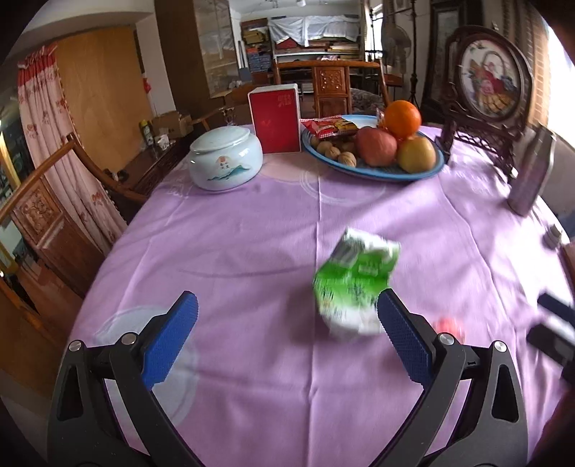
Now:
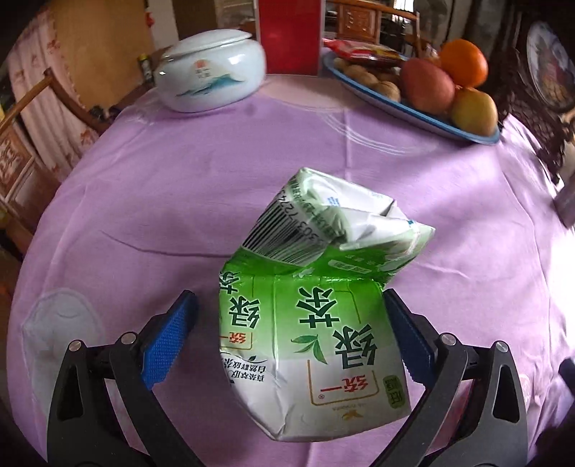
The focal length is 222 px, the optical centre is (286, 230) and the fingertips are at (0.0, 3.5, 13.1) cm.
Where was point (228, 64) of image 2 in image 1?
[239, 157]
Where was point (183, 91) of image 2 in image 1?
[211, 177]
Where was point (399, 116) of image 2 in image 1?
[356, 176]
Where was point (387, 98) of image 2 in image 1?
[346, 166]
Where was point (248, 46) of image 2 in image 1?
[250, 141]
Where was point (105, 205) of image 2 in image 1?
[170, 252]
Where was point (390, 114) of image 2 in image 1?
[350, 175]
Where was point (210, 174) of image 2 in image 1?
[240, 231]
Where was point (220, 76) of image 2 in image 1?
[235, 167]
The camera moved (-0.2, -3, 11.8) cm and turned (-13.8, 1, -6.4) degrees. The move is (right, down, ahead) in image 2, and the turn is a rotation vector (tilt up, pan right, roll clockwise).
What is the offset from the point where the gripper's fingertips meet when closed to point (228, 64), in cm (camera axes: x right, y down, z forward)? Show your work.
In image 1: (239, 157)
Lens distortion: too large to triangulate
Depth ~ 16.8 cm
Right of the camera ~ -5.8 cm
Down from the camera ~ -16.4 cm
Offset = (right, down, depth) - fingertips = (-5.8, -16.4, 16.8) - (0.0, 3.5, 13.1) = (-5.8, -19.9, 3.7) cm
If I closed now, would that point be between the fingertips? no
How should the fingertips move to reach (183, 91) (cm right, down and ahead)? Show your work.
In image 1: (211, 177)
Lens distortion: too large to triangulate
Depth ~ 17.5 cm
Right of the camera ~ -10.5 cm
Down from the camera ~ -14.1 cm
Offset = (right, down, depth) - fingertips = (-10.5, -14.1, 17.5) - (0.0, 3.5, 13.1) = (-10.5, -17.6, 4.4) cm
If I closed now, would that point be between the fingertips? no
